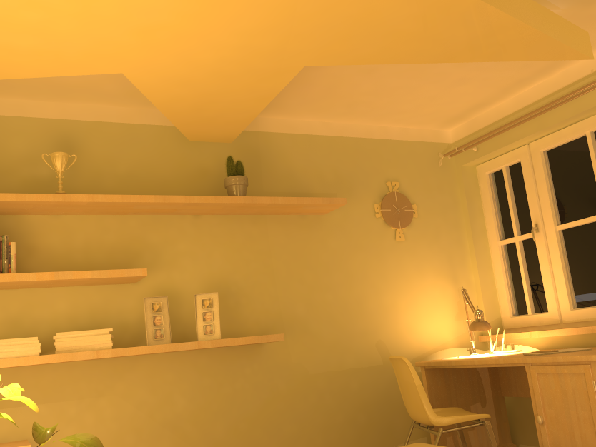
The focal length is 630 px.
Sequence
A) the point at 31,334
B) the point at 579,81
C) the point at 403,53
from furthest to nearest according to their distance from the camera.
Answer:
the point at 579,81
the point at 31,334
the point at 403,53

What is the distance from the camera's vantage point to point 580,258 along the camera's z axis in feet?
13.3

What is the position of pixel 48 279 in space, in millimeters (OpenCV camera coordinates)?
(-1226, 276, 3099)

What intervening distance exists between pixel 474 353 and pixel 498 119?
163cm

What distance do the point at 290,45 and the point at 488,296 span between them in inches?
107

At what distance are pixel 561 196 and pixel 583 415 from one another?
161 cm

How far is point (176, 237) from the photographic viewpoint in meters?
3.75

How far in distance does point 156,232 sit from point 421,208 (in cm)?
196

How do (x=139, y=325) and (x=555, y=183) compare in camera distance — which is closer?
(x=139, y=325)

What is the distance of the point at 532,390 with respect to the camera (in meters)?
3.33

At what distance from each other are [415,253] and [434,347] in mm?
661

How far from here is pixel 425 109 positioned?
14.4 ft

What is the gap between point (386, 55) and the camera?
2.90 m

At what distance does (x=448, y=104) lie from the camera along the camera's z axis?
14.2 feet

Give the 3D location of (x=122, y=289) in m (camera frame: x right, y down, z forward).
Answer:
(-0.98, 0.37, 3.54)

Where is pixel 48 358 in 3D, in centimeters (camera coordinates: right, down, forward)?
(-120, 65, 302)

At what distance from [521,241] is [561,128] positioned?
0.83m

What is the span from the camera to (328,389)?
3.97 meters

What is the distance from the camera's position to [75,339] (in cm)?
315

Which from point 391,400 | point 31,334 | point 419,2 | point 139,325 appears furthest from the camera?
point 391,400

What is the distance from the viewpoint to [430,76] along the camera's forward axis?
3812mm

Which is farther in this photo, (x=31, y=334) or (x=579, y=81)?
(x=579, y=81)
